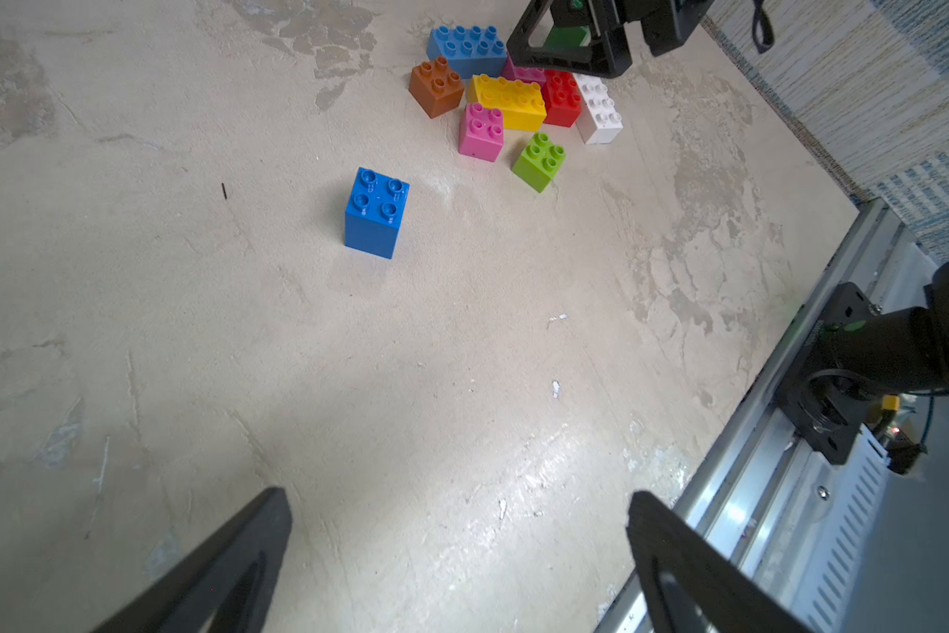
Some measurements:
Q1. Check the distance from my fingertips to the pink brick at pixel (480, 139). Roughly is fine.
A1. The gap is 10 inches.

